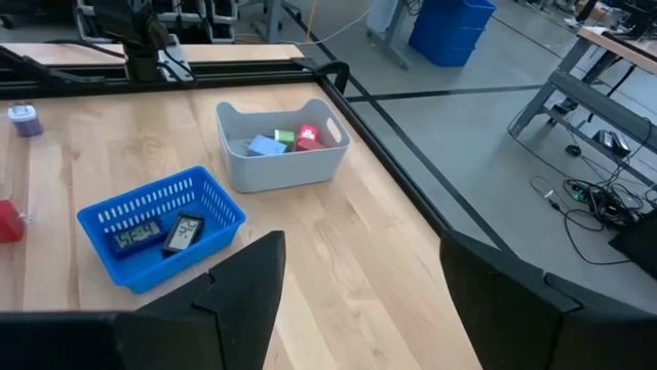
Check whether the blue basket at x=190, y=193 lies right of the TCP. no
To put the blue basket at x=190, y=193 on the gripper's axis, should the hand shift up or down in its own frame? down
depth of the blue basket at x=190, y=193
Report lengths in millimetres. about 466 mm
